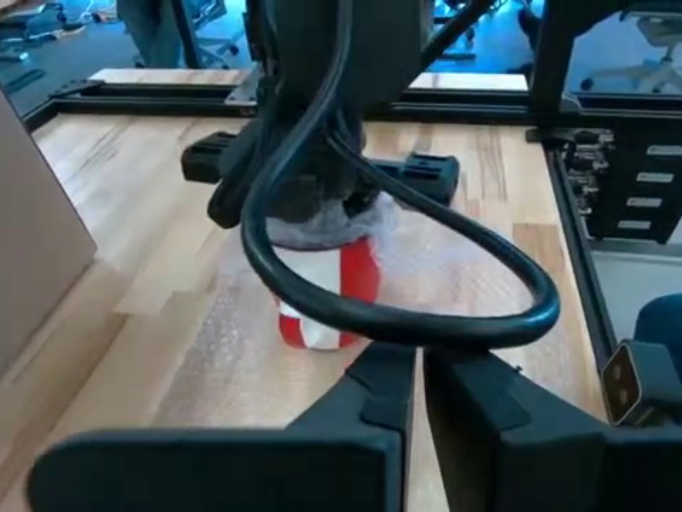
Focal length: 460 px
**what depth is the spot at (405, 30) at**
191 millimeters

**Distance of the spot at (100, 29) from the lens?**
3656 millimeters

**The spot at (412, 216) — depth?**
486 millimeters

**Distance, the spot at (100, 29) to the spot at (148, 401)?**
4141 millimeters

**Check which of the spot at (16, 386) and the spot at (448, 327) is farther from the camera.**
the spot at (16, 386)

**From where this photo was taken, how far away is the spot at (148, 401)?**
349 millimeters

